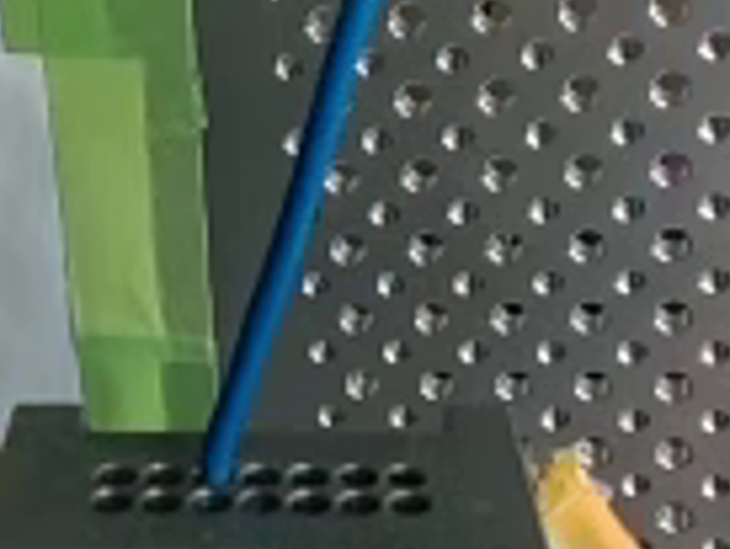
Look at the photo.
true distance the point at x=317, y=365 to the point at x=727, y=34: 13.5 centimetres
straight-line distance the point at x=77, y=162 to the point at x=455, y=50: 10.3 centimetres
the point at x=727, y=34 depth (from camera): 37.7 centimetres
distance from the point at x=684, y=93 to the point at x=109, y=135: 14.3 centimetres
